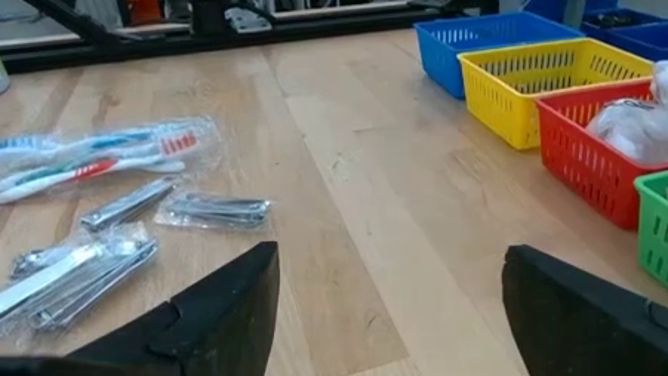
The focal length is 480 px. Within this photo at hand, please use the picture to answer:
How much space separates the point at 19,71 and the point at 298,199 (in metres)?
0.480

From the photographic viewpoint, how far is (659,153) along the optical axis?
0.987 ft

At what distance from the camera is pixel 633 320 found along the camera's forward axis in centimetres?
6.8

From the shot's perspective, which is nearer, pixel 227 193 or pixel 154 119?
pixel 227 193

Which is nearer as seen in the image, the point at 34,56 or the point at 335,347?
the point at 335,347

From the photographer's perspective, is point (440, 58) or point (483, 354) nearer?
point (483, 354)

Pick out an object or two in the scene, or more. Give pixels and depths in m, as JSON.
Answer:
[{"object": "toothbrushes", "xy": [88, 156], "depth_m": 0.384}]

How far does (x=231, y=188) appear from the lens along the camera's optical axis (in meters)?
0.372

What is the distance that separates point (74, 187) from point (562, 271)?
0.385 meters

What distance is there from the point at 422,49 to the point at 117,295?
40.3 cm

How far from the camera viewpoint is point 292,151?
0.416m

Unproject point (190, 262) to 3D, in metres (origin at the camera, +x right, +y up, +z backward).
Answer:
(-0.090, -0.047, -0.303)

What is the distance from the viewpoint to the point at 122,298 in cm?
27.9

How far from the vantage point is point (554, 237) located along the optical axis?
30.9 centimetres

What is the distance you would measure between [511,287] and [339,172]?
0.289 m

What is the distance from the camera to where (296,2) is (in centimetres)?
219.6

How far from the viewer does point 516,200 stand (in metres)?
0.345

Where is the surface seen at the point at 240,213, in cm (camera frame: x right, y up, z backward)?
(-6.4, -1.8, -33.0)
